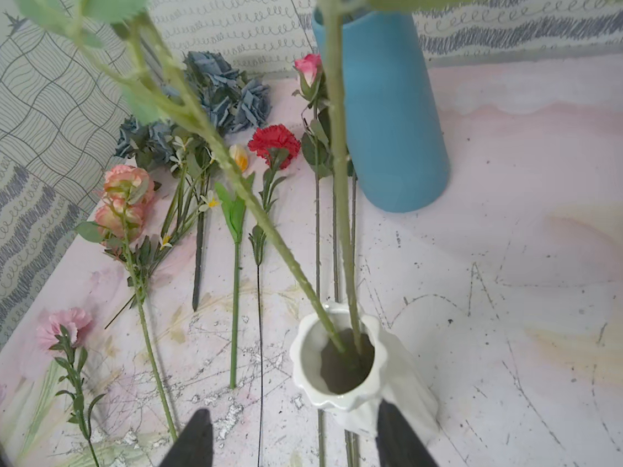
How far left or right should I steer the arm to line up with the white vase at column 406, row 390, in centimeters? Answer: Close to 6.4cm to the right.
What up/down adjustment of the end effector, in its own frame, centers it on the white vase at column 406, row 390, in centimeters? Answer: Go 8.7cm down.
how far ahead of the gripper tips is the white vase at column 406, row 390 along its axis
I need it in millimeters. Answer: 83mm along the approach axis.
